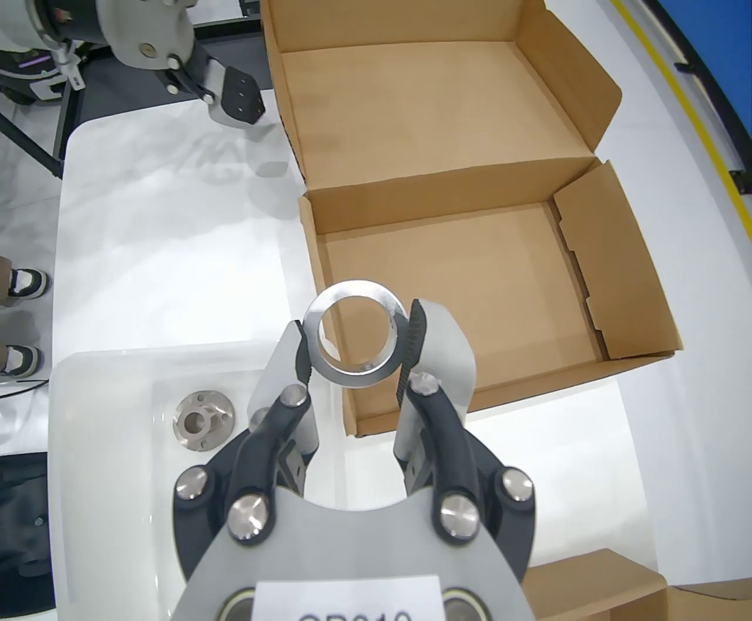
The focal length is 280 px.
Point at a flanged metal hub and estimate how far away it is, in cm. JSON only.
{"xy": [204, 421], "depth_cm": 26.0}
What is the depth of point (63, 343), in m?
0.275
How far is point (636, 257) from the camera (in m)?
0.256
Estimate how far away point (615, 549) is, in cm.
26.4
